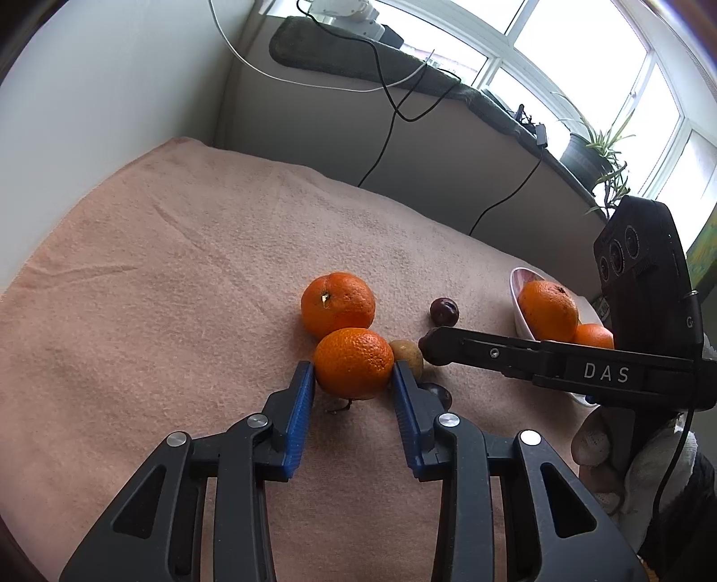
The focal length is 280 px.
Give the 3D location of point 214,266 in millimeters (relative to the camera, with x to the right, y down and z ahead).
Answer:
(-85, -19, 154)

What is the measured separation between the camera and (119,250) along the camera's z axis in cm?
12.6

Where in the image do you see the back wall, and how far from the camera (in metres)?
[380,134], 0.369 metres

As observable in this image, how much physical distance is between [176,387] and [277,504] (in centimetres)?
6.7

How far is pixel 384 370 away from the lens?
113 mm

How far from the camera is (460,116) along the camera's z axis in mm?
342

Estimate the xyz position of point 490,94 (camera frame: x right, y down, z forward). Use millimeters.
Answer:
(396, -583, 553)

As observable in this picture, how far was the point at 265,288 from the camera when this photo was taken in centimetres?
16.0

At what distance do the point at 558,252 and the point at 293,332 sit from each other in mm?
689

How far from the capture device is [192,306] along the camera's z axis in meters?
0.131

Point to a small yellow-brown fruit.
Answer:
[409, 356]

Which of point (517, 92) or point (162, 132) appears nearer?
point (162, 132)

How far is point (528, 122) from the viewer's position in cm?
41.8

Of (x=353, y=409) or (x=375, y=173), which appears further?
(x=375, y=173)

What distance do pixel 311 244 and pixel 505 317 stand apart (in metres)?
0.202

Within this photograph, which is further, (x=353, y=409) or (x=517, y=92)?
(x=517, y=92)

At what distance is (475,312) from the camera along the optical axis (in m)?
0.232

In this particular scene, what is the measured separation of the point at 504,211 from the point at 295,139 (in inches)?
16.13

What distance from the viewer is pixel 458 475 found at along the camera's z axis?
2.14 inches

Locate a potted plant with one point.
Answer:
(592,152)
